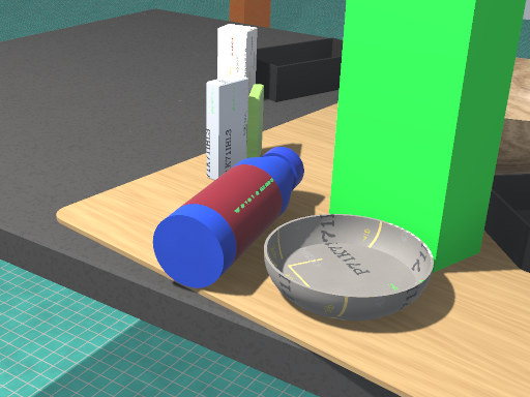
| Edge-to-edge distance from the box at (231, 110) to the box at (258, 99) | 0.7 centimeters |
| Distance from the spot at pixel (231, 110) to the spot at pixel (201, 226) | 15.2 centimeters |
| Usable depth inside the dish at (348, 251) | 1.6 centimeters |
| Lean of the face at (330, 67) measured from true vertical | 0° |
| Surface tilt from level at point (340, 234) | 63° |
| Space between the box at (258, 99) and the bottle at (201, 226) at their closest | 4.4 centimeters |
